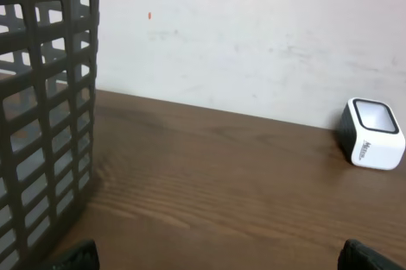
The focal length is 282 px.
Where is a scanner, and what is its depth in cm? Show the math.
Location: (372, 133)
Opposite edges: (336, 128), (404, 140)
Size in the image = √((404 - 336)² + (140 - 128)²) = 69 px
Real size ≈ 12.1 cm
Depth = focal length × real size / size in the image = 282 × 12.1 / 69 = 49.5 cm
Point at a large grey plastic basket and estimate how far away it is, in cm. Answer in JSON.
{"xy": [15, 129], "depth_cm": 16.5}
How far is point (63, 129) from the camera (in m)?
0.225
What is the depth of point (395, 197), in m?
0.423
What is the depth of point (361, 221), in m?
0.368
